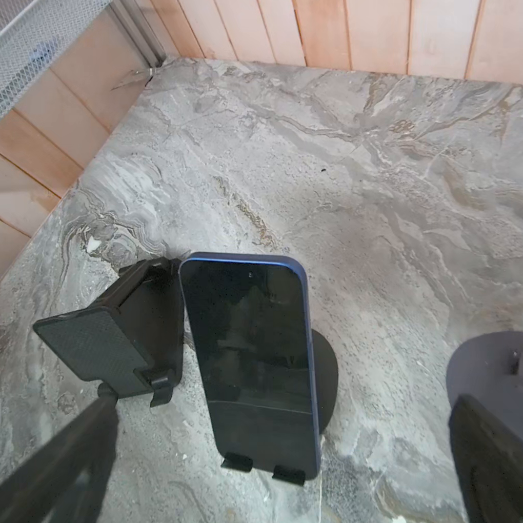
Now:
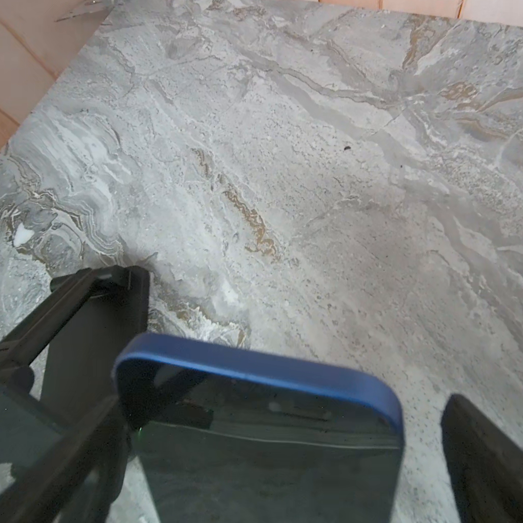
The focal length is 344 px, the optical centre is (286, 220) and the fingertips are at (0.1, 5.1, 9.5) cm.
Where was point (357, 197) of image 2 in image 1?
[330, 203]
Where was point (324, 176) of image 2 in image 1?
[307, 190]
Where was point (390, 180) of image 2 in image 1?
[353, 190]
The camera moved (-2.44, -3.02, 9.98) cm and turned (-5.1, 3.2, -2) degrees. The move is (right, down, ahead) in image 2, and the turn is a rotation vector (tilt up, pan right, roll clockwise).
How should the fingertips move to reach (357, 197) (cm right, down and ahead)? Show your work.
Same point in image 1: (330, 203)
Lens distortion: small
Corrected for the turn = (330, 203) rotated by (5.1, -3.2, 2) degrees = (312, 173)
Disparity in x = 312 - 357 = -45 px
Pixels from centre = 312 - 286 = 26 px
Depth = (focal length * move right - pixels from centre * move ahead) / disparity = (344 * (-2.44) - 26 * 9.98) / (-45) = (-839.36 - 259.48) / (-45) = -1098.84 / (-45) = 24.4 cm
Right of the camera = (x - centre x) * depth / focal length = (357 - 286) * 24.4 / 344 = 5.0 cm
Down from the camera = (y - centre y) * depth / focal length = (197 - 220) * 24.4 / 344 = -1.6 cm
From the fingertips = (right, down, depth) - fingertips = (5.0, -1.6, 24.4) - (0.1, 5.1, 9.5) = (4.9, -6.7, 14.9) cm
Between the fingers? no
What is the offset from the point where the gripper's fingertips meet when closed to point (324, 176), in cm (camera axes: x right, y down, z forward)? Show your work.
Same point in image 1: (307, 190)
Lens distortion: small
Corrected for the turn = (307, 190) rotated by (5.1, -3.2, 2) degrees = (289, 159)
Disparity in x = 289 - 324 = -35 px
Pixels from centre = 289 - 286 = 3 px
Depth = (focal length * move right - pixels from centre * move ahead) / disparity = (344 * (-2.44) - 3 * 9.98) / (-35) = (-839.36 - 29.94) / (-35) = -869.3 / (-35) = 24.8 cm
Right of the camera: about 2.8 cm
Down from the camera: about -3.0 cm
From the fingertips = (right, down, depth) - fingertips = (2.8, -3.0, 24.8) - (0.1, 5.1, 9.5) = (2.7, -8.1, 15.3) cm
Between the fingers? no
